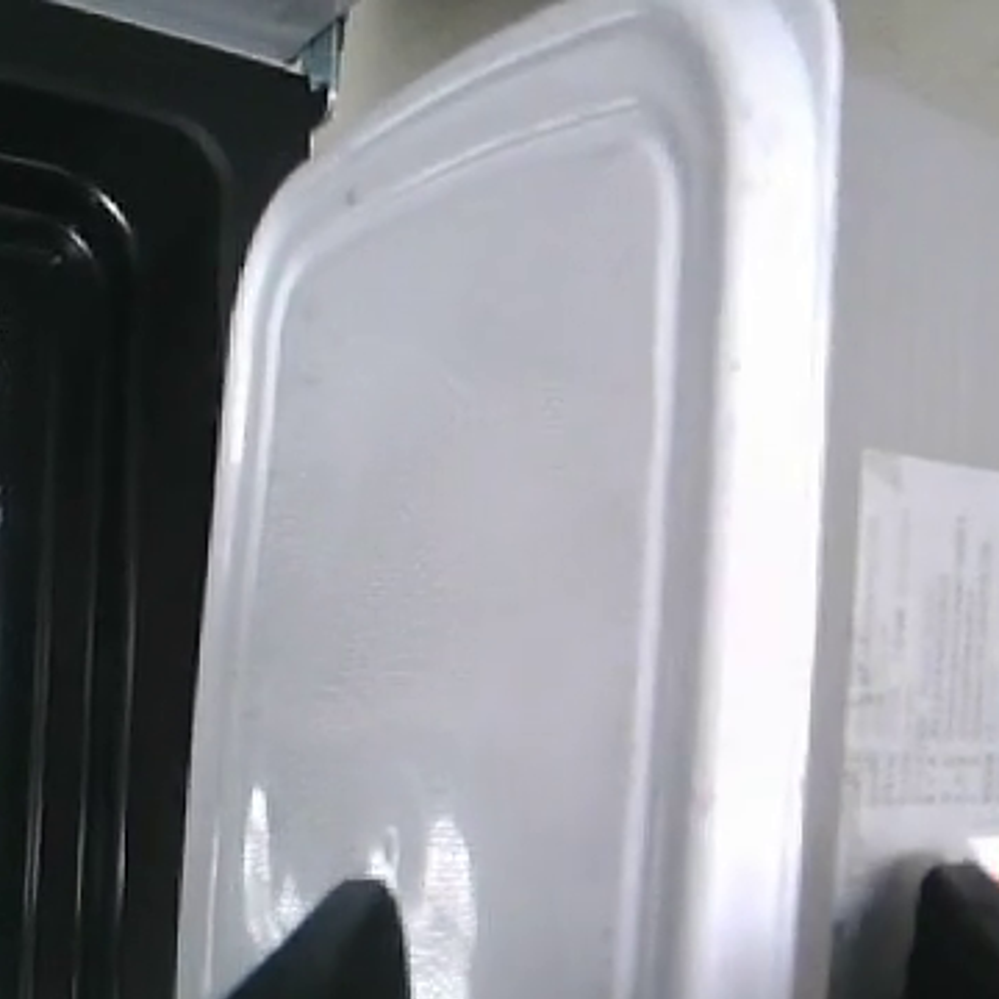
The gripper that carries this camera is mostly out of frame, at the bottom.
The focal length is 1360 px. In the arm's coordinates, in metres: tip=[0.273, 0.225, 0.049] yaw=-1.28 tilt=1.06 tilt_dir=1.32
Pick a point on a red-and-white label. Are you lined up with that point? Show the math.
Red-and-white label: pixel (961, 695)
Spot straight below the gripper: (665, 995)
Offset right in the picture ≈ 0.007 m
Offset up in the picture ≈ 0.027 m
Picture right, in the arm's axes = (cos(yaw), sin(yaw)) = (cos(-1.28), sin(-1.28)) = (0.287, -0.958)
Picture up, in the arm's axes = (-sin(yaw), cos(yaw)) = (0.958, 0.287)
Move = offset right × picture right + offset up × picture up = 0.007 × (0.287, -0.958) + 0.027 × (0.958, 0.287) = (0.028, 0.001) m
New position = tip + move = (0.273, 0.225) + (0.028, 0.001) = (0.301, 0.226) m
Length of the move = √(0.028² + 0.001²) = 0.028 m
Lined up (within 0.02 m)? 0.028 ≥ 0.02, so no
